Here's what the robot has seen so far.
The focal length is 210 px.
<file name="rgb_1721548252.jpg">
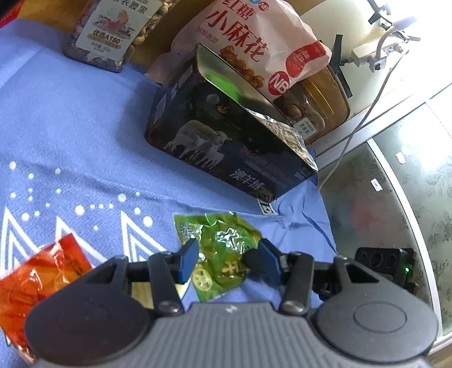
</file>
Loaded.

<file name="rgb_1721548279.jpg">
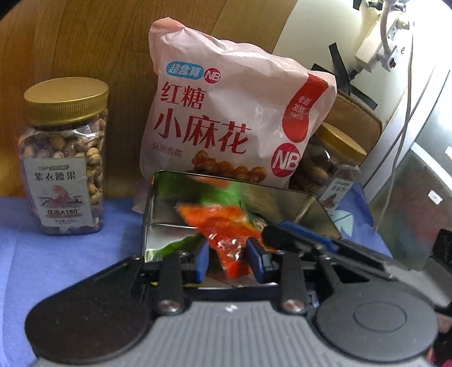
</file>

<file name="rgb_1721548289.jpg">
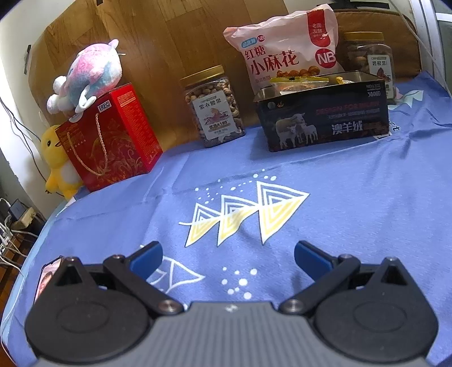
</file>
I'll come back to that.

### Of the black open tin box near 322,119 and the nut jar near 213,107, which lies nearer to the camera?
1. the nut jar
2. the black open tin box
2

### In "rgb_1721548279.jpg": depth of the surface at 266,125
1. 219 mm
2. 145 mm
1

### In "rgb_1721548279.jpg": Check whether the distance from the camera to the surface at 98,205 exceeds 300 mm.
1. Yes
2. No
2

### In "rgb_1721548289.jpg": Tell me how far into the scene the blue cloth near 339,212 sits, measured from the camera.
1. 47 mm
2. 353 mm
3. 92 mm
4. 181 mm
4

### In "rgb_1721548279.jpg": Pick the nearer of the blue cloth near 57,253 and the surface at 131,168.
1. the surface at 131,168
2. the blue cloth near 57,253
2

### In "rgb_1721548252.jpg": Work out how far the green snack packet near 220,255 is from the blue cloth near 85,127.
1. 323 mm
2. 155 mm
2

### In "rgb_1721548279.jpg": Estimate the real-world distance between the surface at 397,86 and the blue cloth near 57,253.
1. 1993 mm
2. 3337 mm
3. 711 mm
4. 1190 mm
3

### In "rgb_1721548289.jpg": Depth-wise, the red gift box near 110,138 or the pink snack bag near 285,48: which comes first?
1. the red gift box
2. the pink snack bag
2

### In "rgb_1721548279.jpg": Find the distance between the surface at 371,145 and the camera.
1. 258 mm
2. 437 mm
2

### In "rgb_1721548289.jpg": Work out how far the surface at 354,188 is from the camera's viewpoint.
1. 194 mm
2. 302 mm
1

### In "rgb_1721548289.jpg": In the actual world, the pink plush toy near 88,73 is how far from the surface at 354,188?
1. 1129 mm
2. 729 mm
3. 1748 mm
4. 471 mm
4

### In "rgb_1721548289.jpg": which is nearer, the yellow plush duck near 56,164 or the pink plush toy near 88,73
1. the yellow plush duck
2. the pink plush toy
2

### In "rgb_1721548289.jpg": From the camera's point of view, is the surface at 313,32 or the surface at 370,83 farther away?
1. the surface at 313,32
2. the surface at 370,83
1

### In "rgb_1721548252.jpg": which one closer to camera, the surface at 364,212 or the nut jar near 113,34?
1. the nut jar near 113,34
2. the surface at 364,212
1

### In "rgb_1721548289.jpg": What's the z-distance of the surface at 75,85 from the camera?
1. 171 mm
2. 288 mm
2

